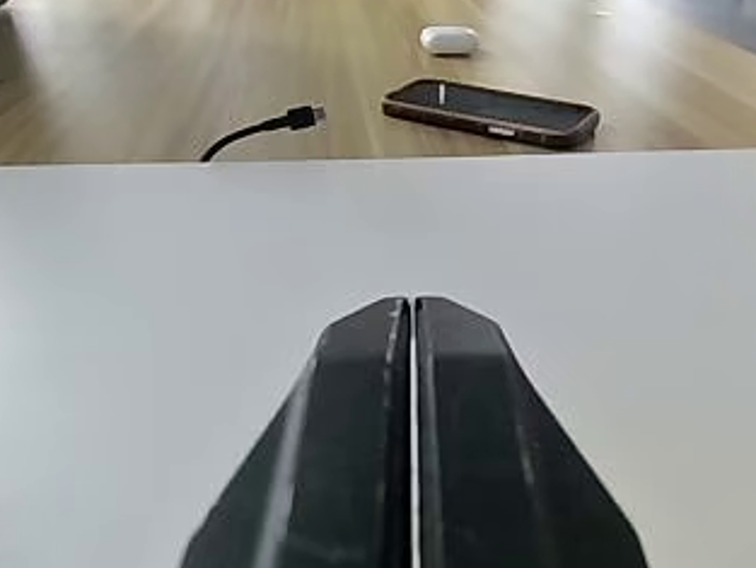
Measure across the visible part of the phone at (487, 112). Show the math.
Actual span: about 15.7 cm
Edge pixels: (386, 95), (595, 132)
Span in the image = sqrt((595 - 386)^2 + (132 - 95)^2) = 212 px
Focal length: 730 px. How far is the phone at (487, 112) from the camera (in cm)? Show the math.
Distance from the camera = focal length * actual span / span in the image = 730 * 15.7 / 212 = 54.1 cm
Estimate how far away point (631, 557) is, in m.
0.062
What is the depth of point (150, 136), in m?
0.474
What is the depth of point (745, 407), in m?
0.252
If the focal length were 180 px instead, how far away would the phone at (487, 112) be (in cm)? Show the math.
Distance from the camera = focal length * actual span / span in the image = 180 * 15.7 / 212 = 13.3 cm
